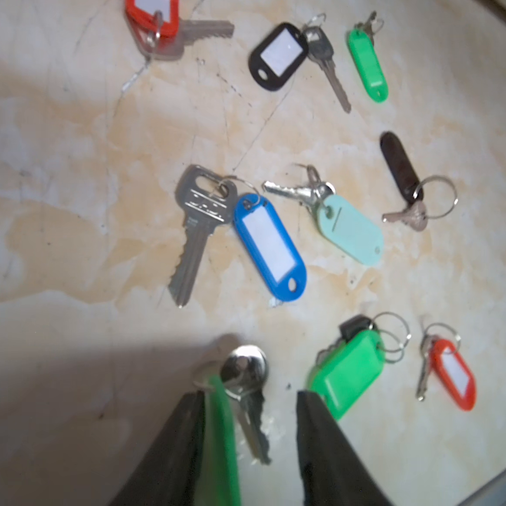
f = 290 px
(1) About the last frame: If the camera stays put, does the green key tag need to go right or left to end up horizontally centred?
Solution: left
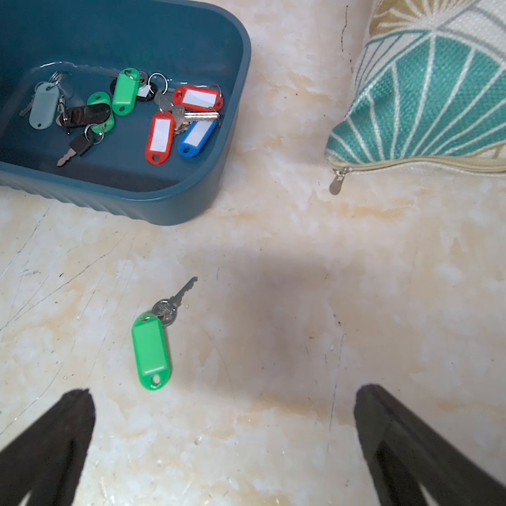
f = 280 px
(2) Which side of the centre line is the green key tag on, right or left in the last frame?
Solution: left
